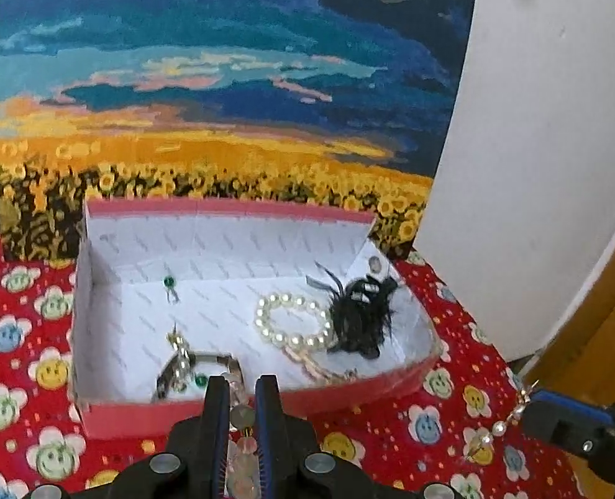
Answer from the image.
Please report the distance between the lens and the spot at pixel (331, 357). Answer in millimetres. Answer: 325 millimetres
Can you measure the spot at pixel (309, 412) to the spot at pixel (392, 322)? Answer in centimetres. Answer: 14.6 centimetres
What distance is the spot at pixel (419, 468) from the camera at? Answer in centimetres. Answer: 25.9 centimetres
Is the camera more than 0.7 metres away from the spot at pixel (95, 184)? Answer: No
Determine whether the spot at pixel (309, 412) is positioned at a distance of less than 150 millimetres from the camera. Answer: No
